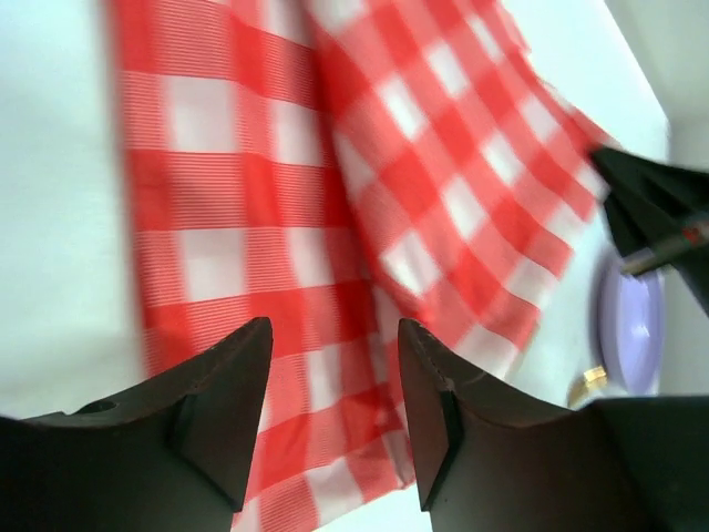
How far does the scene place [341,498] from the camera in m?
0.239

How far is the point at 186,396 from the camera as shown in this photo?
76 millimetres

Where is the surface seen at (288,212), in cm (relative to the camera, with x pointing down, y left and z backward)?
(-3.0, 3.4, -21.4)

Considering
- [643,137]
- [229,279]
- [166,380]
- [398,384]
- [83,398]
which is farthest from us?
[643,137]

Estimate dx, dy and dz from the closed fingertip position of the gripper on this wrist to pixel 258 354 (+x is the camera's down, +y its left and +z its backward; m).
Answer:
(0.008, 0.024, 0.020)

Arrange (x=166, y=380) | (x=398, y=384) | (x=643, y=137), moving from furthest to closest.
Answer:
(x=643, y=137)
(x=398, y=384)
(x=166, y=380)

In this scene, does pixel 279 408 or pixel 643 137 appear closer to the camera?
pixel 279 408

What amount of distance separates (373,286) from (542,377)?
0.243 metres

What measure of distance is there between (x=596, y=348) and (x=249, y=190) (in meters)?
0.447

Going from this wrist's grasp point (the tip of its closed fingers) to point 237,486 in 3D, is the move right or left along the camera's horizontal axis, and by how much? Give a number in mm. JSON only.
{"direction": "left", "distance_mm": 24}

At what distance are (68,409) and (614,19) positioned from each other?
2.162 ft

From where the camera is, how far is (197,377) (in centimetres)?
8.8

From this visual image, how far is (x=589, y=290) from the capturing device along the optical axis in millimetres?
469

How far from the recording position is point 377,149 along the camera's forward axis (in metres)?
0.217

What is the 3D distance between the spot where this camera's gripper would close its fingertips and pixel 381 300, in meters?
0.088

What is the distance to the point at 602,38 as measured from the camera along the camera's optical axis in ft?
1.613

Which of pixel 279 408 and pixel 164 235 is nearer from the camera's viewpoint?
pixel 164 235

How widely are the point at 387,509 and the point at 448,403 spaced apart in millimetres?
230

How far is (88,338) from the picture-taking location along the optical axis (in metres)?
0.161

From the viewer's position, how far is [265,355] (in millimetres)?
139

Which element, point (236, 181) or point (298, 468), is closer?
point (236, 181)

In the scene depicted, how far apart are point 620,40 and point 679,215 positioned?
0.358m

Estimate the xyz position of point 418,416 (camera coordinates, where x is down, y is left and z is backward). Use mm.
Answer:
(36, -15, -109)

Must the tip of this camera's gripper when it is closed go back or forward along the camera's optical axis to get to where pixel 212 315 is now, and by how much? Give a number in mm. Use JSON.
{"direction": "forward", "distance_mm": 40}

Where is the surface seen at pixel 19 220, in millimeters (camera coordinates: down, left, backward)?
(-18, 116, -147)

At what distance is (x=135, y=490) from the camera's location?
0.197ft

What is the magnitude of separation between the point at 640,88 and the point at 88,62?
26.30 inches
